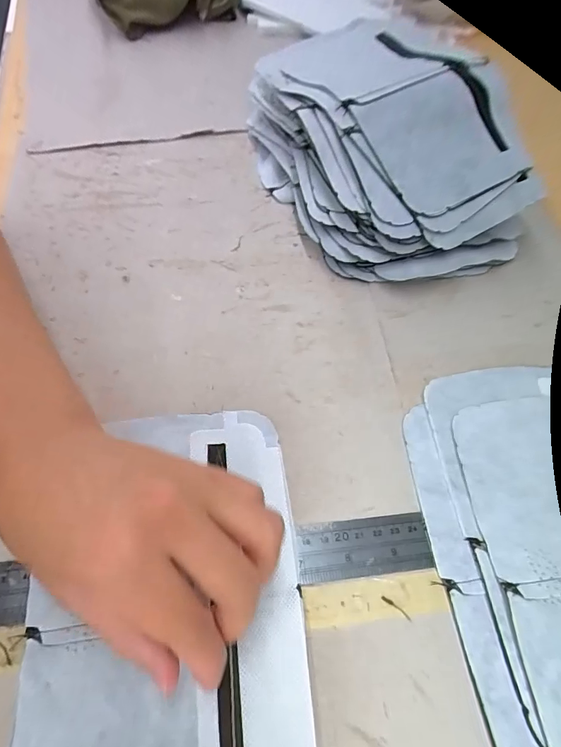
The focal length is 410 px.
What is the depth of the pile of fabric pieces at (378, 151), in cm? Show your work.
Opposite edges: (256, 166), (533, 166)
Actual size ≈ 21.7 cm
Size in the image = 533 − 256 = 277 px
Depth = focal length × actual size ÷ size in the image = 410 × 21.7 ÷ 277 = 32.1 cm
